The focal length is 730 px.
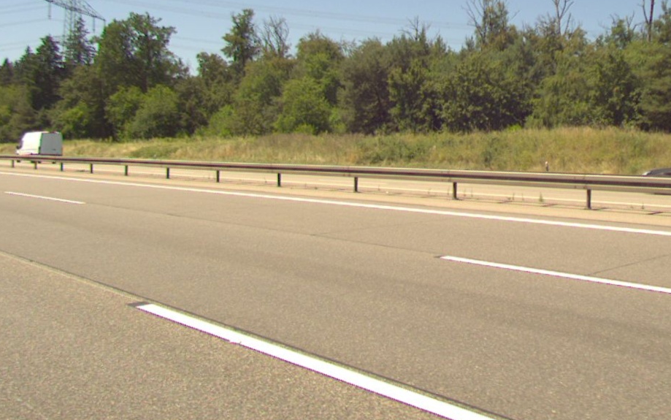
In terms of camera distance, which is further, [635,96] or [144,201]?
[635,96]

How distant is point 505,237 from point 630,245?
5.98 feet

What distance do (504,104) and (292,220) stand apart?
186ft

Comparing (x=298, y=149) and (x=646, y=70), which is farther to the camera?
(x=298, y=149)

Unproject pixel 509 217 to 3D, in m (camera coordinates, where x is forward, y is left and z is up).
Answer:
(13.34, -3.23, -0.15)

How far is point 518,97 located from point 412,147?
23.5 m

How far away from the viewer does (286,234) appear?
455 inches

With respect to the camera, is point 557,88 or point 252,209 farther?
point 557,88

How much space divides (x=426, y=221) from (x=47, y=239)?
19.6ft

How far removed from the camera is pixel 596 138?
135ft

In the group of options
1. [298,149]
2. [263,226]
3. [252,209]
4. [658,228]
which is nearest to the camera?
[658,228]

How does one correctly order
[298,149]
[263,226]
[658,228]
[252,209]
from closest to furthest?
[658,228], [263,226], [252,209], [298,149]

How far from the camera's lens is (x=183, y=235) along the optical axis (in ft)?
38.4

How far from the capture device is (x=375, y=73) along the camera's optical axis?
77.6 metres

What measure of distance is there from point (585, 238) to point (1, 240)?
863 cm

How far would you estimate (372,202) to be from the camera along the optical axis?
17.1 m

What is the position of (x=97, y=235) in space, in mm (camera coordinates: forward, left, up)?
(11979, 3561, -343)

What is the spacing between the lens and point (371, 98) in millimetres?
78699

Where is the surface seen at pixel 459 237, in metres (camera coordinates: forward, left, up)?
(10.70, -1.84, -0.39)

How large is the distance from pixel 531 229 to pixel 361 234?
2.73 metres

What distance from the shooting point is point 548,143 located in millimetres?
43417

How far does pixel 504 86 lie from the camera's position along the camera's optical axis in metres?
66.6

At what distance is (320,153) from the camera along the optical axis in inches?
2338
